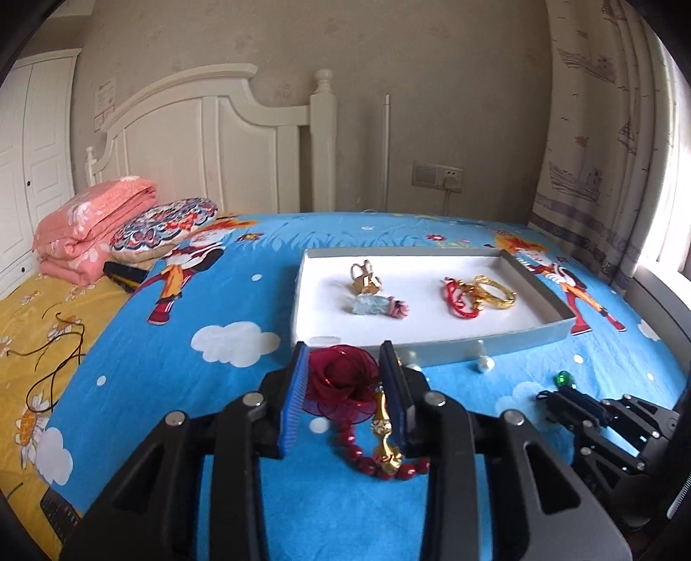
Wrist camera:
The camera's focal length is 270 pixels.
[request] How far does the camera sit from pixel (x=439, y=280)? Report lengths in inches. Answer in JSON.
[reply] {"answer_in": 12.7}
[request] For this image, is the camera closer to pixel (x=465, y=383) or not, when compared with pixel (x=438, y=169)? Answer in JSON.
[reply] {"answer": true}
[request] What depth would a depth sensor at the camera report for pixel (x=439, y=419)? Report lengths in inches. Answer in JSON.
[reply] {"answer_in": 2.6}
